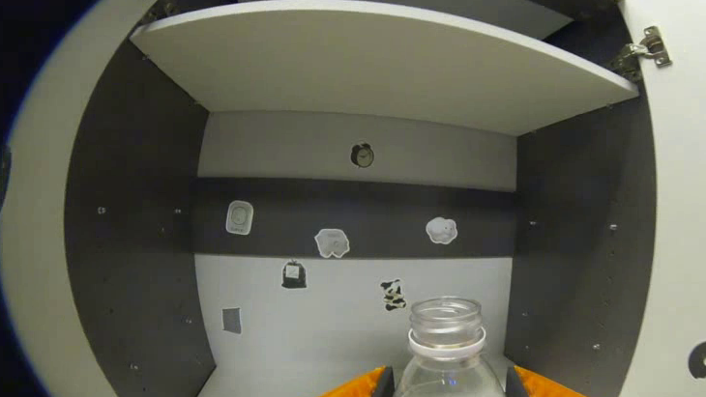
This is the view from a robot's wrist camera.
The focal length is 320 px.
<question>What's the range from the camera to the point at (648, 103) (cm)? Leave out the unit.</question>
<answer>18.2</answer>
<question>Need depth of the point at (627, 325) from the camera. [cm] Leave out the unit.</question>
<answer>18.3</answer>
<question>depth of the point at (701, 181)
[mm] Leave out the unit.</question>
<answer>121</answer>
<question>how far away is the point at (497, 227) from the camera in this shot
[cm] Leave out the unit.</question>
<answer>42.0</answer>
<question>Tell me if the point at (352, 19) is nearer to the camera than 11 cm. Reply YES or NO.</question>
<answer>NO</answer>
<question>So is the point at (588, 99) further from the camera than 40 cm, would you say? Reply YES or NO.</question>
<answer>NO</answer>
